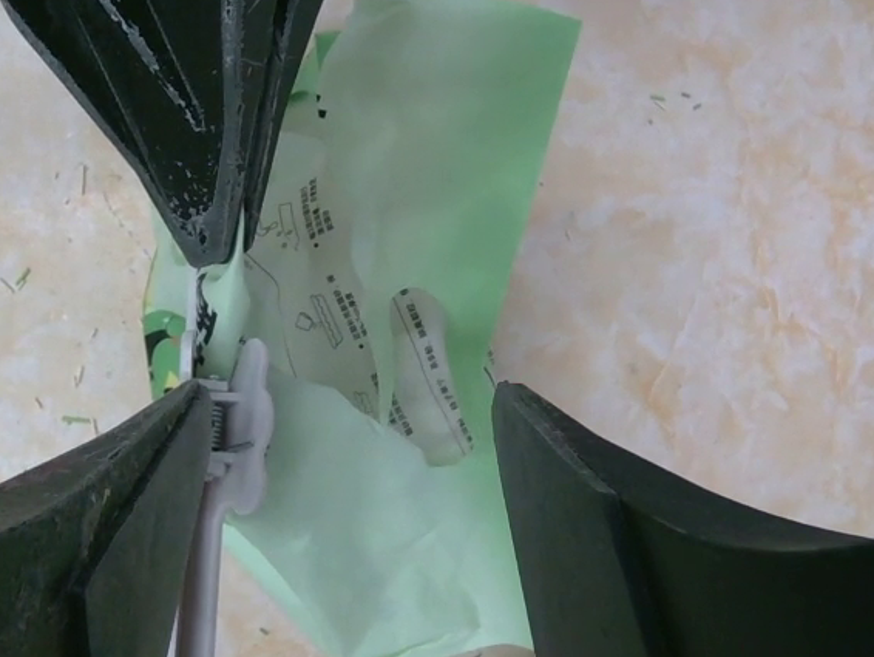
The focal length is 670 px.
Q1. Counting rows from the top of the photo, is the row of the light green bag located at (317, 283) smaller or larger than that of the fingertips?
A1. smaller

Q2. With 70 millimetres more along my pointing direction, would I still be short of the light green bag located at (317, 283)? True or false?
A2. true

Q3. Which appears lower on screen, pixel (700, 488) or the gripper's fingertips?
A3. pixel (700, 488)

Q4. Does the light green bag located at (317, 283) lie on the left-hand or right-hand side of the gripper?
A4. left

